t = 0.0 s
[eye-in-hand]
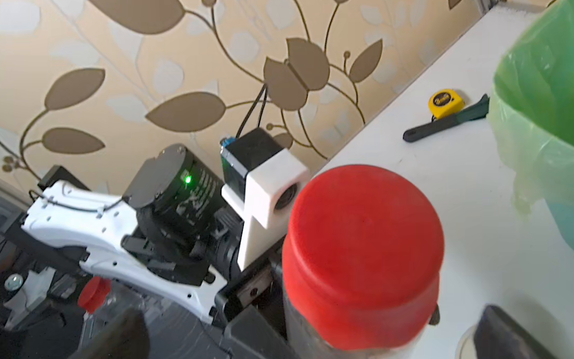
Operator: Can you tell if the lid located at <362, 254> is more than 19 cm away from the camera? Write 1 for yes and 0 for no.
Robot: 0
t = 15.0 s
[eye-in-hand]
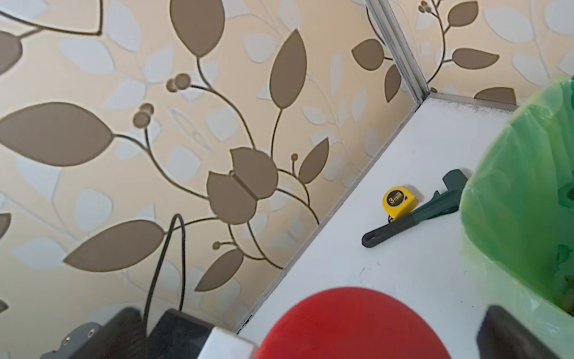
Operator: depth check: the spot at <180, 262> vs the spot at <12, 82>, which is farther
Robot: the spot at <180, 262>
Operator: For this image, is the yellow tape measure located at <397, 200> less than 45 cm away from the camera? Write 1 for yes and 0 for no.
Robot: 0
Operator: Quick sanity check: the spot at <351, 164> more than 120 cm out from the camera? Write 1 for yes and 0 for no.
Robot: 0
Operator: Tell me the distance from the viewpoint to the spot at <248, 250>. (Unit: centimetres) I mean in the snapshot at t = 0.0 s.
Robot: 24.5 cm
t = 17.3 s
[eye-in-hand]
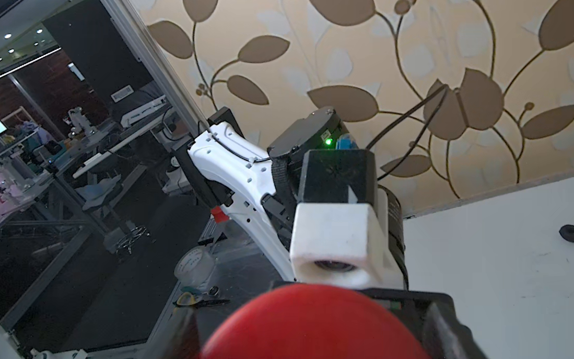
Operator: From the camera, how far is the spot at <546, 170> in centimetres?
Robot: 72.2 cm
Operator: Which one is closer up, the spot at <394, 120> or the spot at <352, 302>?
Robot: the spot at <352, 302>
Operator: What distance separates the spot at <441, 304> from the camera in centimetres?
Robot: 9.4 cm
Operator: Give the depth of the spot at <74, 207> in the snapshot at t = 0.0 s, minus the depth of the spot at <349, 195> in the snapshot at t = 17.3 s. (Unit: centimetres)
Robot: 28.5 cm
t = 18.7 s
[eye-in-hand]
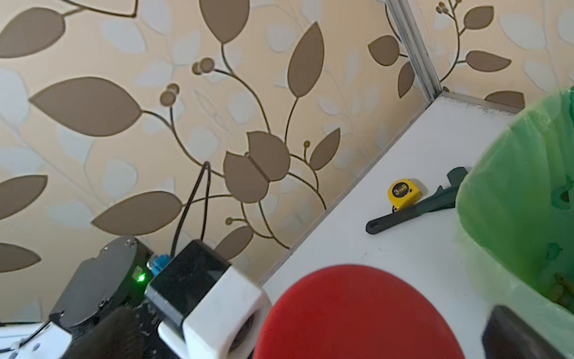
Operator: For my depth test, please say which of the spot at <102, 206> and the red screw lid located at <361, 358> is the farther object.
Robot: the spot at <102, 206>
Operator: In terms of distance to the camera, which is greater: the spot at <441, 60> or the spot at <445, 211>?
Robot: the spot at <441, 60>
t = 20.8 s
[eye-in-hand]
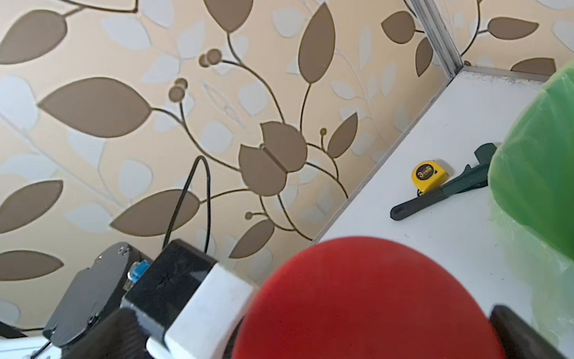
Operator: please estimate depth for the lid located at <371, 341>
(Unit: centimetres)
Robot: 8.5 cm
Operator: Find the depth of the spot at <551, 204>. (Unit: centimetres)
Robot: 33.8 cm
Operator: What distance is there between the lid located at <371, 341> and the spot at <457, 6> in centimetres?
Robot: 78.3 cm
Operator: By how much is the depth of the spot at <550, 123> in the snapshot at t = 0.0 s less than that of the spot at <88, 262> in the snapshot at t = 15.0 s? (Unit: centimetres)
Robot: 31.1 cm
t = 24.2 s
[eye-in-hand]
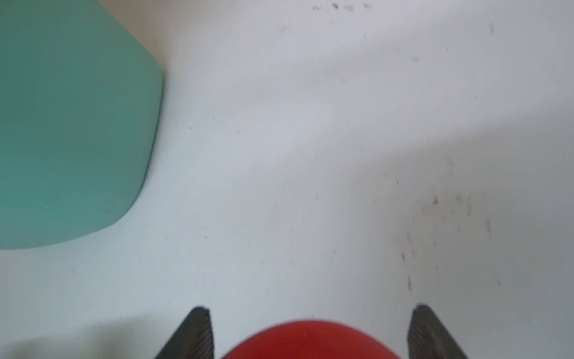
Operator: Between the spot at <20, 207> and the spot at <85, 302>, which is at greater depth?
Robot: the spot at <85, 302>
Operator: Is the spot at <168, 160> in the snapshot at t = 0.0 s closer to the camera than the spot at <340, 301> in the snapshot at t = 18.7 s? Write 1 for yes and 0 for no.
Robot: 0
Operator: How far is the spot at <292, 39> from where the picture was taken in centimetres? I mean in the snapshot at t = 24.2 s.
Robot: 30.7 cm
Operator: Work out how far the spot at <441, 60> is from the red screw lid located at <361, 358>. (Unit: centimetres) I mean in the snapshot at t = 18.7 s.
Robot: 83.4 cm
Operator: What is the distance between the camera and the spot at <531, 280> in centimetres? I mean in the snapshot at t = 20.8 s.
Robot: 27.1 cm
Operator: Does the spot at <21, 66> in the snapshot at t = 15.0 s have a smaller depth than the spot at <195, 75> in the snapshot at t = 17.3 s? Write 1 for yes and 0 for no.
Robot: 1
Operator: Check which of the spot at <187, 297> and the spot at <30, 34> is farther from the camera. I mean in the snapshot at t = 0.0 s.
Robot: the spot at <30, 34>
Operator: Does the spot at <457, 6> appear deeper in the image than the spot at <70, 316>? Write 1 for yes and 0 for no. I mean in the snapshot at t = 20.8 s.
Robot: 1
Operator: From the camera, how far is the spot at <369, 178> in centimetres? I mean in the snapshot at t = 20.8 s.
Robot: 84.4 cm
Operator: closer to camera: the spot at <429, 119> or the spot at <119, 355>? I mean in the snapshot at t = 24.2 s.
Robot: the spot at <429, 119>
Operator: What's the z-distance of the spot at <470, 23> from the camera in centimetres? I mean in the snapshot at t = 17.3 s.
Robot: 59.0 cm
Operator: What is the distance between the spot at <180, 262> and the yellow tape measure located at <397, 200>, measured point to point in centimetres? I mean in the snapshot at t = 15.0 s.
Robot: 44.2 cm
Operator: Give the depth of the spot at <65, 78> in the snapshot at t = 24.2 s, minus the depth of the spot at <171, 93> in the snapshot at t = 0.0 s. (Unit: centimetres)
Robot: -45.8 cm
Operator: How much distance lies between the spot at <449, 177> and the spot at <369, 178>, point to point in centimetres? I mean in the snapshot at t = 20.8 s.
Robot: 22.0 cm
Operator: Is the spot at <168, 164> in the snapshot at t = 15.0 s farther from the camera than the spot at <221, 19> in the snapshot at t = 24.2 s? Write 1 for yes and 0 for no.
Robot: 1
